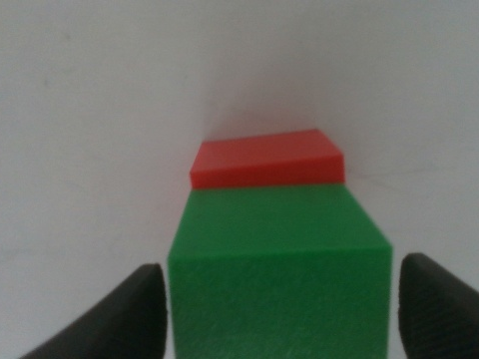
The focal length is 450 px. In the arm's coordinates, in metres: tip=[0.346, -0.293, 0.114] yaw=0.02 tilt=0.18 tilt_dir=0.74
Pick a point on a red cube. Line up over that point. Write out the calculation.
Red cube: at (265, 159)
Where the gripper would land: (288, 297)
Error right in the picture ~ 0.001 m
Error up in the picture ~ 0.027 m
Picture right, in the arm's axes = (cos(yaw), sin(yaw)) = (cos(0.02), sin(0.02)) = (1.000, 0.020)
Picture up, in the arm's axes = (-sin(yaw), cos(yaw)) = (-0.020, 1.000)
Move = error right * picture right + error up * picture up = 0.001 * (1.000, 0.020) + 0.027 * (-0.020, 1.000) = (0.000, 0.027) m
Target = tip + move = (0.346, -0.293) + (0.000, 0.027) = (0.346, -0.266) m
Length of the move = sqrt(0.000**2 + 0.027**2) = 0.027 m
Lined up before moving (within 0.02 m)? 0.027 >= 0.02, so no
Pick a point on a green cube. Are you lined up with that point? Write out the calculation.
Green cube: at (280, 269)
Where the gripper would land: (288, 297)
Error right in the picture ~ -0.005 m
Error up in the picture ~ 0.017 m
Picture right, in the arm's axes = (cos(yaw), sin(yaw)) = (cos(0.02), sin(0.02)) = (1.000, 0.020)
Picture up, in the arm's axes = (-sin(yaw), cos(yaw)) = (-0.020, 1.000)
Move = error right * picture right + error up * picture up = -0.005 * (1.000, 0.020) + 0.017 * (-0.020, 1.000) = (-0.005, 0.017) m
Target = tip + move = (0.346, -0.293) + (-0.005, 0.017) = (0.341, -0.276) m
Length of the move = sqrt((-0.005)**2 + 0.017**2) = 0.018 m
Lined up (within 0.02 m)? 0.018 < 0.02, so yes
